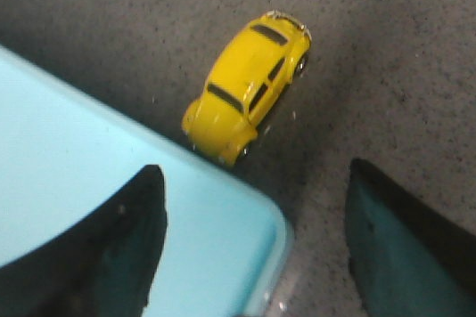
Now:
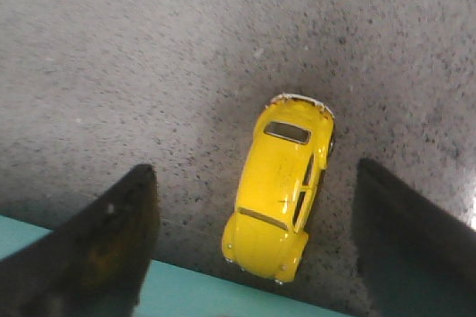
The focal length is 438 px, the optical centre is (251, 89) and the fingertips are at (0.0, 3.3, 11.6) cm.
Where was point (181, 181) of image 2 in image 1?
[164, 66]
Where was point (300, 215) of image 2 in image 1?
[257, 106]
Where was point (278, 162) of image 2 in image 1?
[254, 51]
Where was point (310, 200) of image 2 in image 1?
[269, 101]
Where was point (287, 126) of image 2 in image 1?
[270, 31]
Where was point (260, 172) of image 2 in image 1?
[236, 55]
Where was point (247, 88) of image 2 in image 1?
[246, 3]
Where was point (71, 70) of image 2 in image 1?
out of view
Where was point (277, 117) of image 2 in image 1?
[264, 23]
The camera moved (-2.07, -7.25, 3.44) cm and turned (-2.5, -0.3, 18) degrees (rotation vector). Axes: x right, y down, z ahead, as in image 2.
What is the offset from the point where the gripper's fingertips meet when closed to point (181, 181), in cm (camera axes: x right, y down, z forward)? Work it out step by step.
In image 1: (164, 66)
Lens distortion: small
Corrected for the turn = (164, 66) rotated by (2.5, 0.3, -18) degrees = (160, 75)
Shift in y = 75 - 181 = -106 px
Pixels from centre = 75 - 89 = -14 px
Depth = (focal length * move down - pixels from centre * move ahead) / shift = (438 * (-7.25) - (-14) * 3.44) / (-106) = (-3175.5 - (-48.16)) / (-106) = -3127.34 / (-106) = 29.5 cm
Right of the camera = (x - centre x) * depth / focal length = (181 - 251) * 29.5 / 438 = -4.7 cm
Down from the camera = (y - centre y) * depth / focal length = (181 - 89) * 29.5 / 438 = 6.2 cm
From the fingertips = (right, down, depth) - fingertips = (-4.7, 6.2, 29.5) - (0.0, 3.3, 11.6) = (-4.7, 2.9, 17.9) cm
Between the fingers? no
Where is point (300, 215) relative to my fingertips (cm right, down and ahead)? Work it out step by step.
In image 1: (257, 106)
Lens distortion: small
Corrected for the turn = (257, 106) rotated by (2.5, 0.3, -18) degrees = (261, 84)
Shift in y = 84 - 215 = -131 px
Pixels from centre = 84 - 89 = -5 px
Depth = (focal length * move down - pixels from centre * move ahead) / shift = (438 * (-7.25) - (-5) * 3.44) / (-131) = (-3175.5 - (-17.2)) / (-131) = -3158.3 / (-131) = 24.1 cm
Right of the camera = (x - centre x) * depth / focal length = (300 - 251) * 24.1 / 438 = 2.7 cm
Down from the camera = (y - centre y) * depth / focal length = (215 - 89) * 24.1 / 438 = 6.9 cm
From the fingertips = (right, down, depth) - fingertips = (2.7, 6.9, 24.1) - (0.0, 3.3, 11.6) = (2.7, 3.6, 12.5) cm
Between the fingers? no
